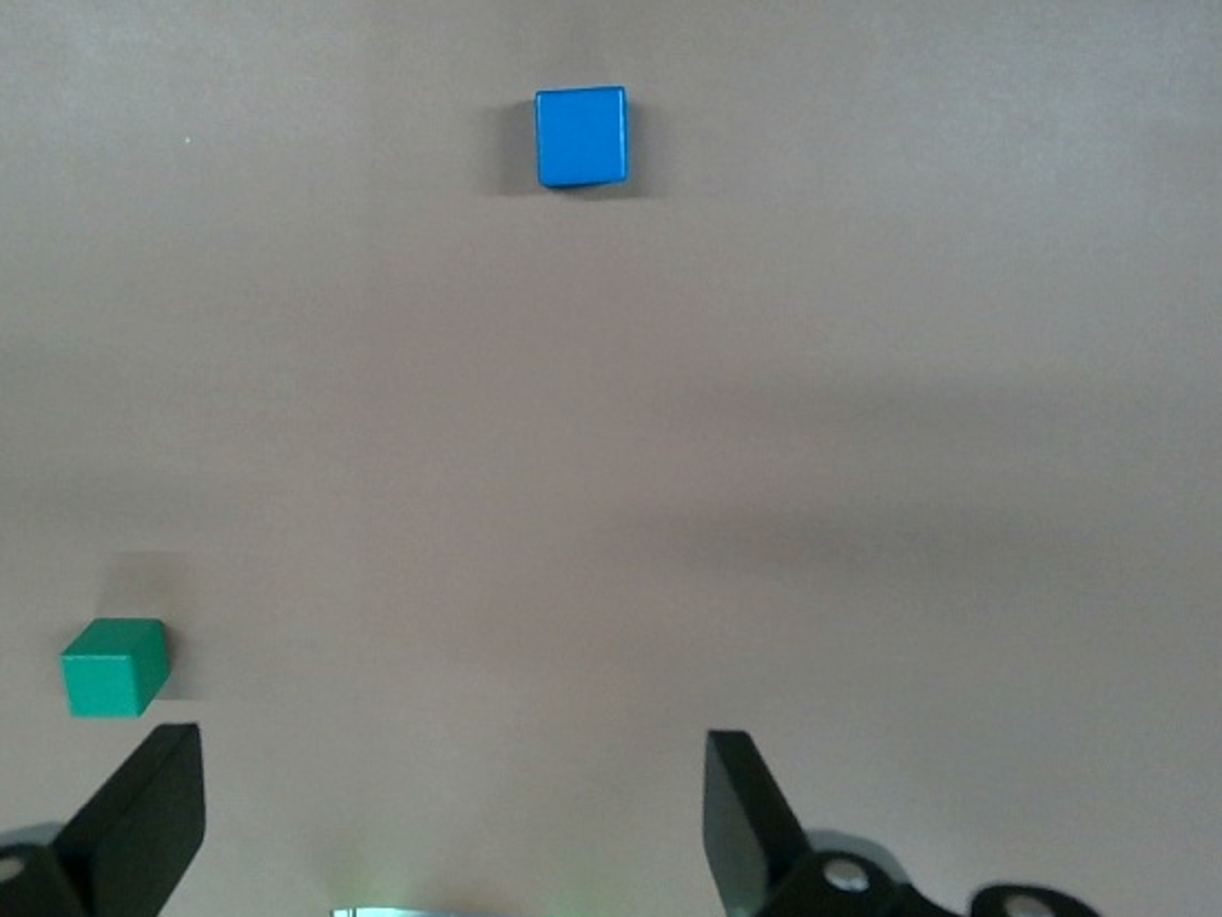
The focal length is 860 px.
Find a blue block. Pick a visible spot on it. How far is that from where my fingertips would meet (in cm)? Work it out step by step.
Where the fingertips would meet: pixel (462, 751), depth ≈ 16.4 cm
Blue block: pixel (581, 125), depth ≈ 46.6 cm
Forward = object depth − fingertip depth = 46.6 − 16.4 = 30.2 cm
Right of the fingertips ≈ 4.5 cm
Down from the fingertips ≈ -23.1 cm
Straight-line distance = √(forward² + right² + down²) = √(30.2² + 4.5² + (-23.1)²) = 38.3 cm
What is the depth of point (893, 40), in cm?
49.6
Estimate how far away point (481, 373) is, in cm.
55.6
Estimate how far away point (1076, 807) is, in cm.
64.7
